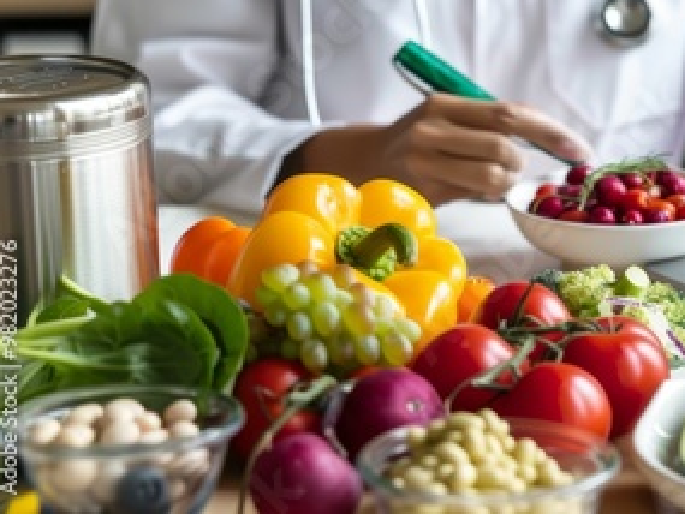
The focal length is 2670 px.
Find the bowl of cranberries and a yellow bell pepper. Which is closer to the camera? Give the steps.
Bowl of cranberries: pixel (621, 212), depth ~ 156.3 cm
Yellow bell pepper: pixel (359, 243), depth ~ 135.3 cm
Comparison: 135.3 < 156.3
Answer: yellow bell pepper
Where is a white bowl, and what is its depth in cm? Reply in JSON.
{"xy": [618, 236], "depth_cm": 154.7}
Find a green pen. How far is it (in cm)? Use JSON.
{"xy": [445, 80], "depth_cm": 166.3}
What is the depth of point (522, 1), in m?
1.907
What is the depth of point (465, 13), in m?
1.906
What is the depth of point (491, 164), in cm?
161.6
